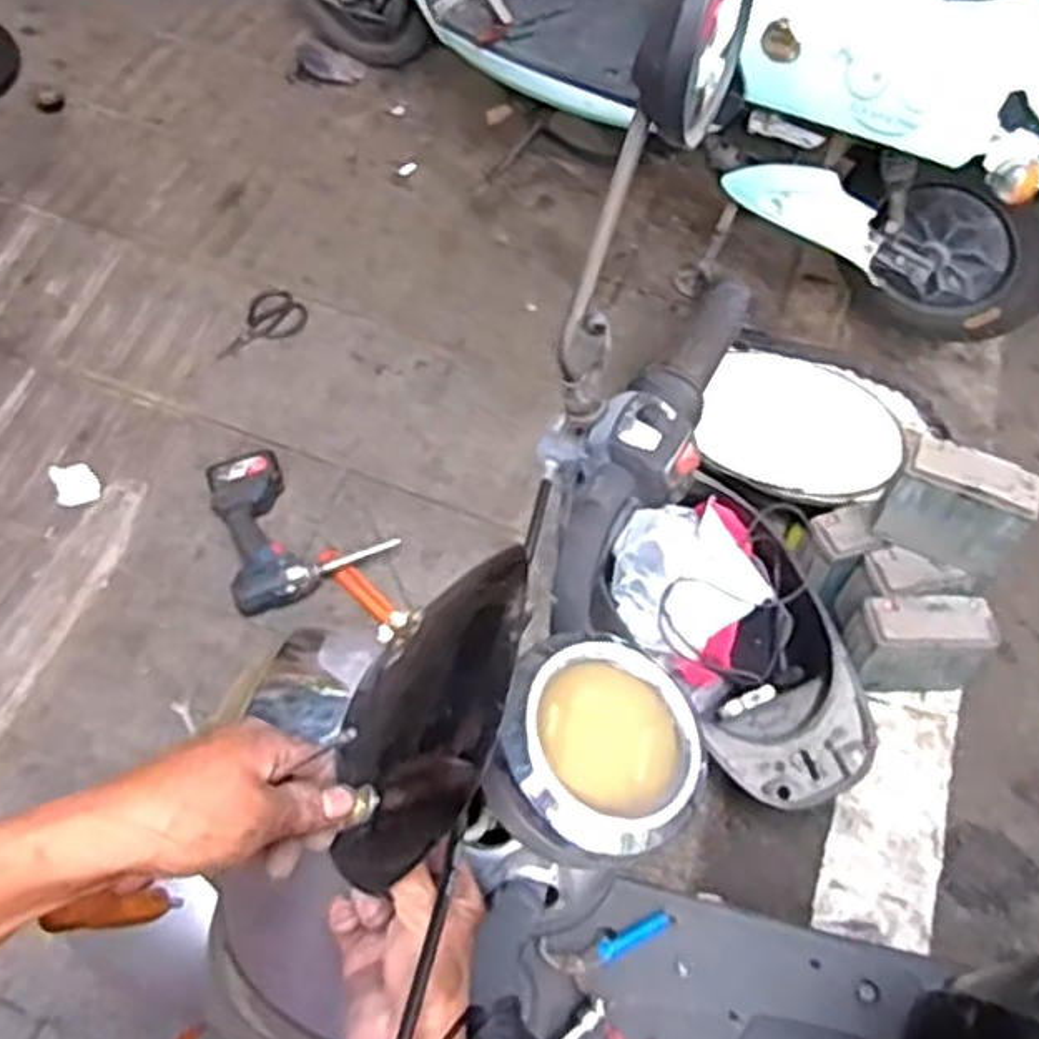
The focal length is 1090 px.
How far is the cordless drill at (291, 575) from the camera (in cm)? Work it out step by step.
Endpoints: (230, 594), (402, 543)
Physical size ≈ 28.3 cm
Size in pixels = sqrt((402 - 230)^2 + (594 - 543)^2) = 179 px
Depth = focal length * physical size / size in pixels = 1090 * 28.3 / 179 = 172.3 cm
